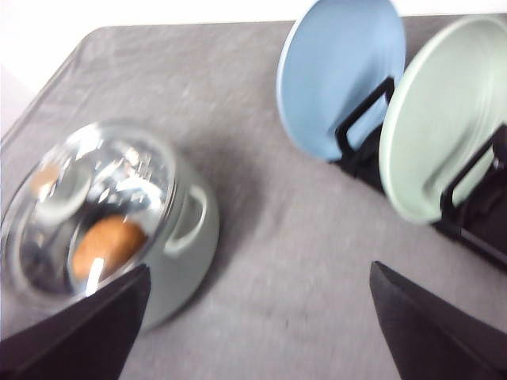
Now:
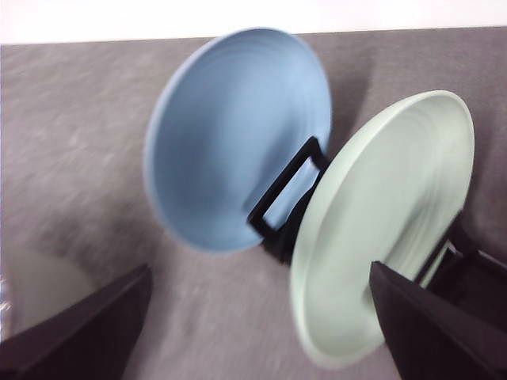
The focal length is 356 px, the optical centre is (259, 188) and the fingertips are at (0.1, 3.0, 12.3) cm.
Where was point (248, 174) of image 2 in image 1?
[336, 105]
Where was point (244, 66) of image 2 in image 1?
[347, 14]
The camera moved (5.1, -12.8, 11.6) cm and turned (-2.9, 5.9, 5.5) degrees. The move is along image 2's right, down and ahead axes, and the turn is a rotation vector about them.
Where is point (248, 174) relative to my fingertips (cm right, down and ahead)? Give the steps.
Match in image 1: (336, 105)
Lens distortion: small
Without the rotation = (336, 105) rotated by (2.9, -5.9, -5.5) degrees = (290, 82)
Parallax in y = 82 − 174 = -92 px
Pixels from centre = 82 − 188 = -106 px
Depth = (focal length × move down − pixels from centre × move ahead) / parallax = (356 × (-12.8) − (-106) × 11.6) / (-92) = (-4556.8 − (-1229.6)) / (-92) = -3327.2 / (-92) = 36.2 cm
Right of the camera = (x − centre x) × depth / focal length = (248 − 259) × 36.2 / 356 = -1.1 cm
Down from the camera = (y − centre y) × depth / focal length = (174 − 188) × 36.2 / 356 = -1.4 cm
Offset = (right, down, depth) − fingertips = (-1.1, -1.4, 36.2) − (0.1, 3.0, 12.3) = (-1.2, -4.4, 23.9) cm
Would the fingertips close on that exact spot? no
